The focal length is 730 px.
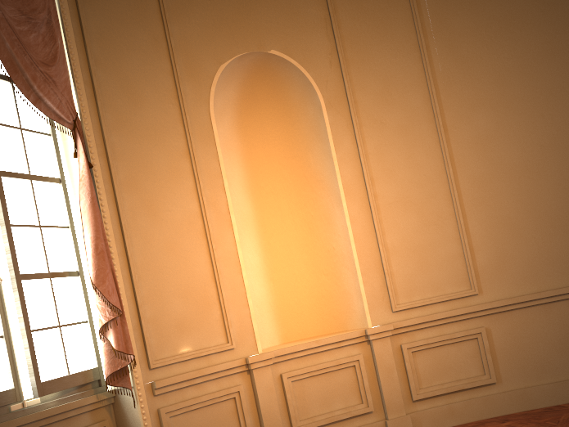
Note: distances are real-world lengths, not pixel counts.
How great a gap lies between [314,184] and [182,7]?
168 cm

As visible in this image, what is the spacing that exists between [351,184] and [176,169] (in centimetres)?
141

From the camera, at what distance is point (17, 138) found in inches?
178

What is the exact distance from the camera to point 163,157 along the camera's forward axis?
5115 mm

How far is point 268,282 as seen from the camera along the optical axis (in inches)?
230

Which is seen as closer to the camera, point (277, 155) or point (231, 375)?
point (231, 375)

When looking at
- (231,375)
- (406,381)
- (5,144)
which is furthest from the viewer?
(406,381)

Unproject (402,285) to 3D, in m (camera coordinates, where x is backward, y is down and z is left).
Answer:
(-5.69, 0.56, -0.93)

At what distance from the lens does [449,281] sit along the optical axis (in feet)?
18.8

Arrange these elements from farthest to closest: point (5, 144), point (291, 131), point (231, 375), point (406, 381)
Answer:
point (291, 131), point (406, 381), point (231, 375), point (5, 144)

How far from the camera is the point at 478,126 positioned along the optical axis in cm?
586

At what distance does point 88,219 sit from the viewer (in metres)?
4.53

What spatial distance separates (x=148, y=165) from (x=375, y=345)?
217 cm

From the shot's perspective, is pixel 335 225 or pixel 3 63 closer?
pixel 3 63

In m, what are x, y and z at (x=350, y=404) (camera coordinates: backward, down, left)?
(-5.43, 1.45, -0.51)

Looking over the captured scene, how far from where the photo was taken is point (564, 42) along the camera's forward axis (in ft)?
18.9

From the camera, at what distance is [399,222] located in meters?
5.76

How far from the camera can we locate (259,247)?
5.87 m

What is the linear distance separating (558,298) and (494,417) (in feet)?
3.46

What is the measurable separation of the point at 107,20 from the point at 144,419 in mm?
2701

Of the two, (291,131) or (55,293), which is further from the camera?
(291,131)

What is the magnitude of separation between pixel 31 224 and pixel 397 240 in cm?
277

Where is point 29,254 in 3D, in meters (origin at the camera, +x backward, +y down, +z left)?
(-4.34, 0.25, 1.53)
